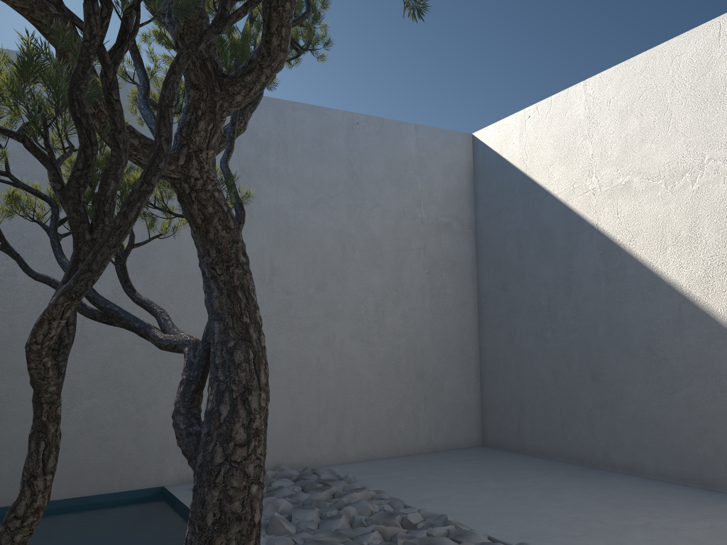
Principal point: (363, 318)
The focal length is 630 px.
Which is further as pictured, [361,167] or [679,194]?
[361,167]

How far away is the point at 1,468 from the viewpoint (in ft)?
12.1

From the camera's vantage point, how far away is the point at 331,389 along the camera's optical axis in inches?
188

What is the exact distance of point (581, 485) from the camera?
12.7ft

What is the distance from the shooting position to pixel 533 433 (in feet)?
16.2

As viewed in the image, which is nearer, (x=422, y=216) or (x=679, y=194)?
(x=679, y=194)

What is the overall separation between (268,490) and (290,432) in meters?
0.70

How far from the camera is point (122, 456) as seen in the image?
4.03m

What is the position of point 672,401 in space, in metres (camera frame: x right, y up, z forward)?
(1.92, -0.52, 3.90)

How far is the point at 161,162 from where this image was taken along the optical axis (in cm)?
85

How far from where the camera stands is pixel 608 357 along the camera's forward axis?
4.32 metres

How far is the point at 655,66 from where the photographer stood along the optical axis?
400 cm

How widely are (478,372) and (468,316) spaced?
493 mm

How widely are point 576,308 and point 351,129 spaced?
2217 millimetres

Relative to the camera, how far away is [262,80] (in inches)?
52.0

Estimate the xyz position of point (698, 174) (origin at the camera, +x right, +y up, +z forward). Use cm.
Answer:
(200, 86, 376)

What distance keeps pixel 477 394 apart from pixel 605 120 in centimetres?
242

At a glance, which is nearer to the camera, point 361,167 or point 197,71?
point 197,71

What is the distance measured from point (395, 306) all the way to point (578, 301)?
4.62 ft

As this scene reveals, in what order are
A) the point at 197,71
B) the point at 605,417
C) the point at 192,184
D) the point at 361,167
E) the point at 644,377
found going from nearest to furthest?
the point at 197,71 → the point at 192,184 → the point at 644,377 → the point at 605,417 → the point at 361,167

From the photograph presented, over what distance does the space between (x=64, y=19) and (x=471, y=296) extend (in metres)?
4.59

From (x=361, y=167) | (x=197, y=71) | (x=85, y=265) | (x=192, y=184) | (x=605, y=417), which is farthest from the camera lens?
(x=361, y=167)

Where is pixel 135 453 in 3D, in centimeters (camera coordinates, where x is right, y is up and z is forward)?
(-148, -88, 407)
